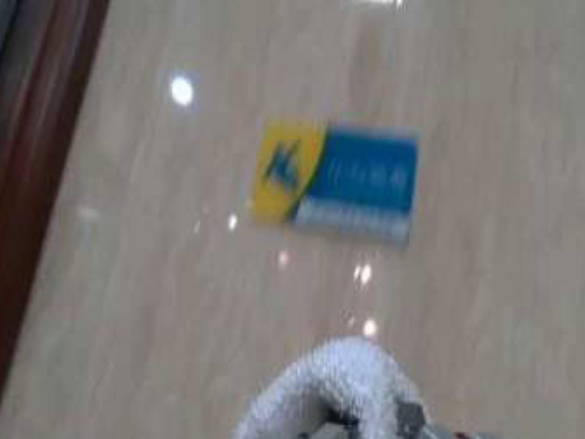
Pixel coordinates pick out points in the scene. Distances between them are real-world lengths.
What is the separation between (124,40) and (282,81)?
0.144m

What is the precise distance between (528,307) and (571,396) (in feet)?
0.188

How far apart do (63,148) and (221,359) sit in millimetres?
193

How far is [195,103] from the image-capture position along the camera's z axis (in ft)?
1.557

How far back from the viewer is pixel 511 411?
0.385m

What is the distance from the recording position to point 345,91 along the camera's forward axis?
1.477 ft

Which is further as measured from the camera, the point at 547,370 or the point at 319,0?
the point at 319,0

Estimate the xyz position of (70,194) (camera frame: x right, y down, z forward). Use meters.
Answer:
(-0.178, -0.015, 0.476)

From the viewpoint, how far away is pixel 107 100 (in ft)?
1.611

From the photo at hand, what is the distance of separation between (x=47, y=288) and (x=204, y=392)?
14.5 cm

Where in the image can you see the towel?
[329, 382]

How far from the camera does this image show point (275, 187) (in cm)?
44.2

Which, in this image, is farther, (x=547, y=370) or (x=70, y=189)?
(x=70, y=189)

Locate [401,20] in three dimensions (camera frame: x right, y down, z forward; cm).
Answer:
(8.9, -12.1, 45.5)

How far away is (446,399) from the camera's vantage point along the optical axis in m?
0.388

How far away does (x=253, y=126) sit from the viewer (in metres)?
0.459

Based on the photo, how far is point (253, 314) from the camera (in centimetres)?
42.0
